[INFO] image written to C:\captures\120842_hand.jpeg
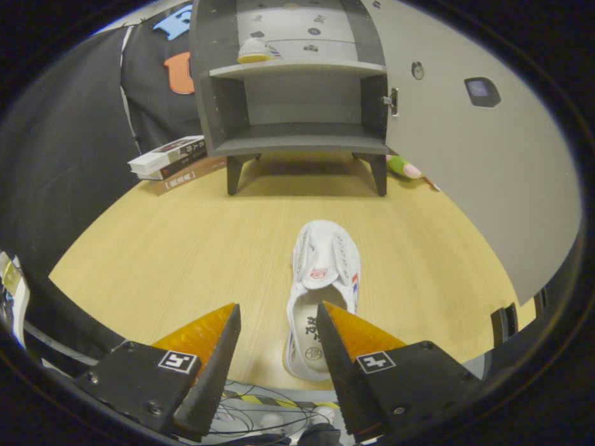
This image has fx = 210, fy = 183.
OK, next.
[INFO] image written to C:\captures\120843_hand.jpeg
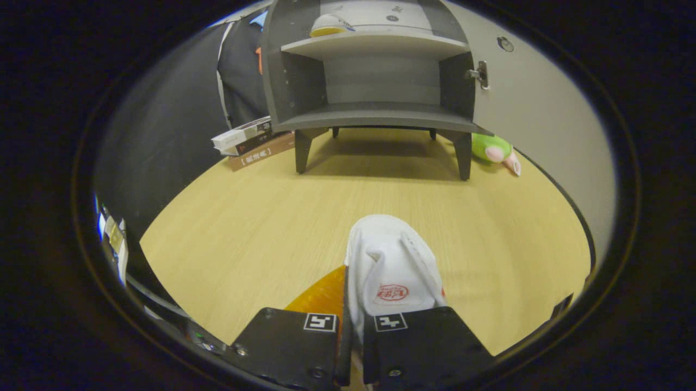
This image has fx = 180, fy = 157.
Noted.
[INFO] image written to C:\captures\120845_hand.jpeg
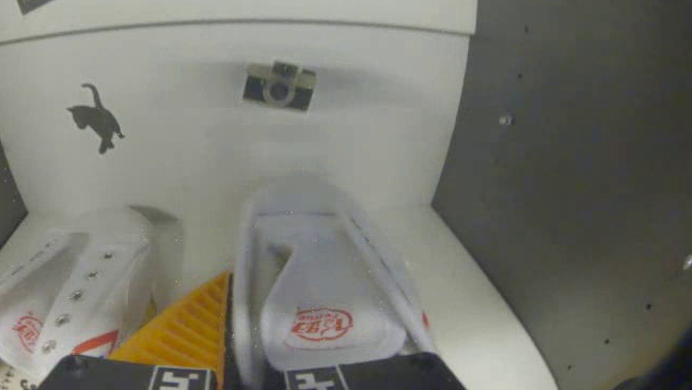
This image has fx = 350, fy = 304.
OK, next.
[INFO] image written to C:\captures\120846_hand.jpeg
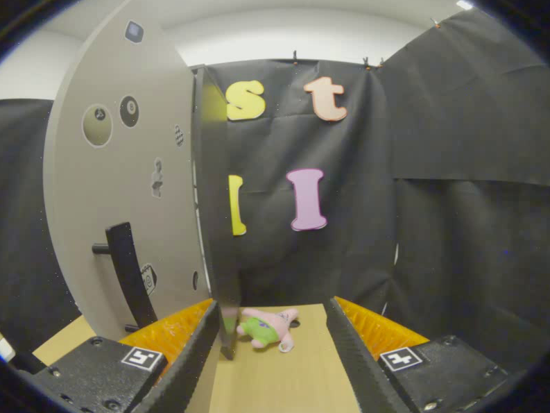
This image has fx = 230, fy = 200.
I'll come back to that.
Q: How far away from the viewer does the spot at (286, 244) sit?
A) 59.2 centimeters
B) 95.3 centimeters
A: B) 95.3 centimeters
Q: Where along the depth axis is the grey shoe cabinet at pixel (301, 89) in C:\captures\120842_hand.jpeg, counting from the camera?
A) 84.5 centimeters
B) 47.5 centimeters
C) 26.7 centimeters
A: B) 47.5 centimeters
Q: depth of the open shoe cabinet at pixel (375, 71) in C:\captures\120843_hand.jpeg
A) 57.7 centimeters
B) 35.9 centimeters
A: B) 35.9 centimeters
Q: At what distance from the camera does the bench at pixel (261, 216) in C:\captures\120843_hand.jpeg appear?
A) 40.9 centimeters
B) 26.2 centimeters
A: B) 26.2 centimeters
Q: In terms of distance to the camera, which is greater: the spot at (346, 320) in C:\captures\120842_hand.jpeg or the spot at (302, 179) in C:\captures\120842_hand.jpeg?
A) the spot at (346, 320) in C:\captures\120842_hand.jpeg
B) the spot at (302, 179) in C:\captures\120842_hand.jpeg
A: B) the spot at (302, 179) in C:\captures\120842_hand.jpeg
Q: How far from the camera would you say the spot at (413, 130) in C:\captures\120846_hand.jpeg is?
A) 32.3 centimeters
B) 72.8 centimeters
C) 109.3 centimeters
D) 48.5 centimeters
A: B) 72.8 centimeters
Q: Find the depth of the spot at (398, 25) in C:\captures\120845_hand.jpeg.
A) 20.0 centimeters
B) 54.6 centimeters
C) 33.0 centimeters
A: A) 20.0 centimeters
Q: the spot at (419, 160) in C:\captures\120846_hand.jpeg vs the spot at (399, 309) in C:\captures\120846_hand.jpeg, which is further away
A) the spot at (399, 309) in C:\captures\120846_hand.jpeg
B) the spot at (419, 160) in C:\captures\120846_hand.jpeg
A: A) the spot at (399, 309) in C:\captures\120846_hand.jpeg
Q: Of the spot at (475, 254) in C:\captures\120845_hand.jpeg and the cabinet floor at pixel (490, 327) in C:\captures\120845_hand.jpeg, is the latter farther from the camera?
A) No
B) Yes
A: A) No
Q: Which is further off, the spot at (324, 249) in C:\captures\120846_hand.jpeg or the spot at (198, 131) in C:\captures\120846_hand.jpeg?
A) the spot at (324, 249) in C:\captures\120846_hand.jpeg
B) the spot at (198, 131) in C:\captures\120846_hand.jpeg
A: A) the spot at (324, 249) in C:\captures\120846_hand.jpeg
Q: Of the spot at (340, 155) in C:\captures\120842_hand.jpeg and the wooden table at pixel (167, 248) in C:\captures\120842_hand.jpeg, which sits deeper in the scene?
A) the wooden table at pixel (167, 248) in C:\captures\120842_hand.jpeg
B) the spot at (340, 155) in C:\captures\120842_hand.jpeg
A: B) the spot at (340, 155) in C:\captures\120842_hand.jpeg
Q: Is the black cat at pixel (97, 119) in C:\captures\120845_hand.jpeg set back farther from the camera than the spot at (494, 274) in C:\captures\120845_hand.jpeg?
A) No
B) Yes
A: A) No
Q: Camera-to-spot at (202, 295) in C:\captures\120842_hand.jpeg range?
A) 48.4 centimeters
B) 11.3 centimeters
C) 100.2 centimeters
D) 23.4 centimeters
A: D) 23.4 centimeters
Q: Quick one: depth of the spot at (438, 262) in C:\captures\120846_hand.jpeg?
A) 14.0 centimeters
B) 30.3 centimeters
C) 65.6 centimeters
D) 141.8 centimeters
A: C) 65.6 centimeters
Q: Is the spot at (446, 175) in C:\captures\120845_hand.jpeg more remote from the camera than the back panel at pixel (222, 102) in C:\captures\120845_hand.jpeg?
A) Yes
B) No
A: A) Yes
